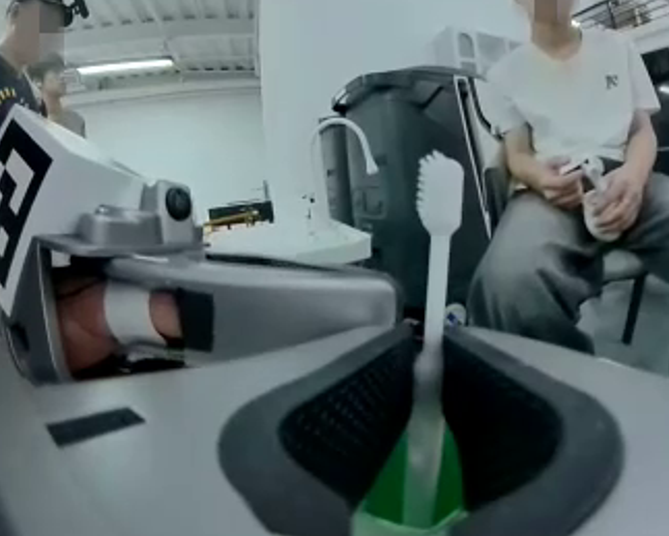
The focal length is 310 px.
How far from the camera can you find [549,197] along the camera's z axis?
0.446m

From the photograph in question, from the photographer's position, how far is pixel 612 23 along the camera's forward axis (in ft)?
9.315

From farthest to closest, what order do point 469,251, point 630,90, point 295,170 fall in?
point 295,170 > point 469,251 > point 630,90

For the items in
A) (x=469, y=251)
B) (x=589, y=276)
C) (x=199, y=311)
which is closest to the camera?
(x=199, y=311)

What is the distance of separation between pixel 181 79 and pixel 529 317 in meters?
4.636

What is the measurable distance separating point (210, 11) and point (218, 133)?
1.568m

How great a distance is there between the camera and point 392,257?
1185 millimetres

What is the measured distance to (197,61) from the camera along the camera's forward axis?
11.244ft

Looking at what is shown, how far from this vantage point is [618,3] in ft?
8.335

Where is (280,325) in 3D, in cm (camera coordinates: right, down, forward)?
(-1.9, 2.0, 11.7)

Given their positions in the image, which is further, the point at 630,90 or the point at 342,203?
the point at 342,203

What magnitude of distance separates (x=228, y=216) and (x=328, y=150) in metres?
1.092

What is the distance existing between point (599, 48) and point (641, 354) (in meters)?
0.950

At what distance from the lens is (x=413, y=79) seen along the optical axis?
94.6 centimetres

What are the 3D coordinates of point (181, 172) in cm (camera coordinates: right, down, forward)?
(-198.6, -108.5, 389.7)

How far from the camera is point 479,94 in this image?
3.322 ft

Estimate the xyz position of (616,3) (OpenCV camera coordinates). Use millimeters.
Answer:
(4673, -4387, 2574)

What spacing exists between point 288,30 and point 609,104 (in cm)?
145.3

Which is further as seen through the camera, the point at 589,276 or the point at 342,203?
the point at 342,203

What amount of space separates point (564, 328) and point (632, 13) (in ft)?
21.146

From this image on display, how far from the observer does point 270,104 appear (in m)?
1.388

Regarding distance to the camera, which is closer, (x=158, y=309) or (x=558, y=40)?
(x=158, y=309)

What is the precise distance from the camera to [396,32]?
6.564ft
